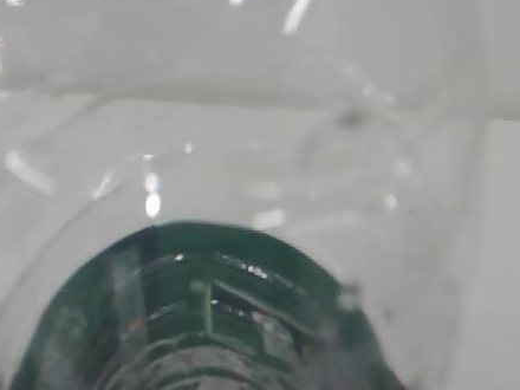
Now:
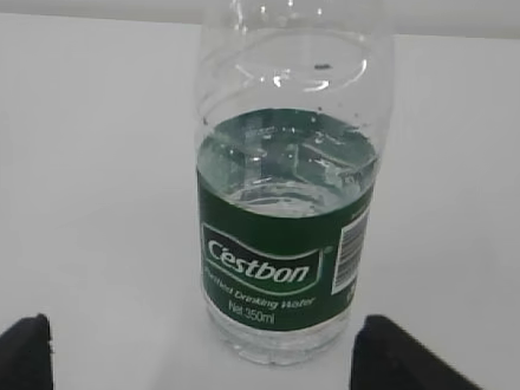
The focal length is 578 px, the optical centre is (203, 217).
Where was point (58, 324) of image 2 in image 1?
out of view
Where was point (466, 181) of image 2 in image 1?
[454, 313]
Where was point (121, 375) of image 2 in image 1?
out of view
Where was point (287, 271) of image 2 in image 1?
out of view
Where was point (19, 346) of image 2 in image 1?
on the gripper
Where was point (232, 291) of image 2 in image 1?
out of view
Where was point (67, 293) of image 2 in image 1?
out of view
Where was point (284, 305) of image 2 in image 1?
out of view
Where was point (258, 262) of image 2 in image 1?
out of view
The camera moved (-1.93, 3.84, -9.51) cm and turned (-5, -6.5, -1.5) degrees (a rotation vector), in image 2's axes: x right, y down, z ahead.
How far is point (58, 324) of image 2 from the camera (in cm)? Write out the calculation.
Match in image 1: out of view, so can't triangulate
Depth: about 24.2 cm
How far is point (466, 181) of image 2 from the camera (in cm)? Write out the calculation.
Match in image 1: (454, 313)
Lens distortion: small
With the camera's turn undone = (454, 313) rotated by (5, 6.5, 1.5) degrees = (531, 273)
Disparity in y = 273 - 181 = 92 px
Pixels from centre = 273 - 217 = 56 px
Depth = (focal length * move down - pixels from centre * move ahead) / disparity = (578 * 3.84 - 56 * (-9.51)) / 92 = (2219.52 - (-532.56)) / 92 = 2752.08 / 92 = 29.9 cm
